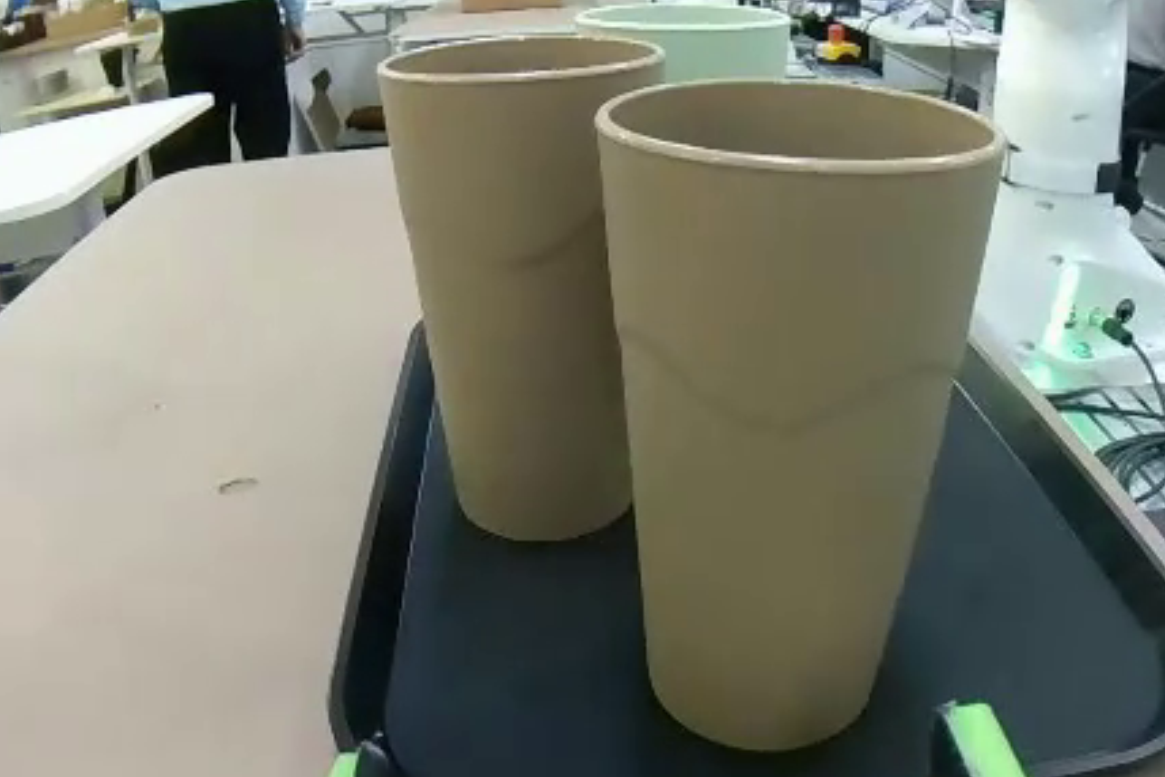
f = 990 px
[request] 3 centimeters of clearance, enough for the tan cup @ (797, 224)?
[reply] no
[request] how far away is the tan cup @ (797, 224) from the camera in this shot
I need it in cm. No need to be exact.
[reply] ~17 centimeters
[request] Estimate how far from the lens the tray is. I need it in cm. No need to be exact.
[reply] ~29 centimeters
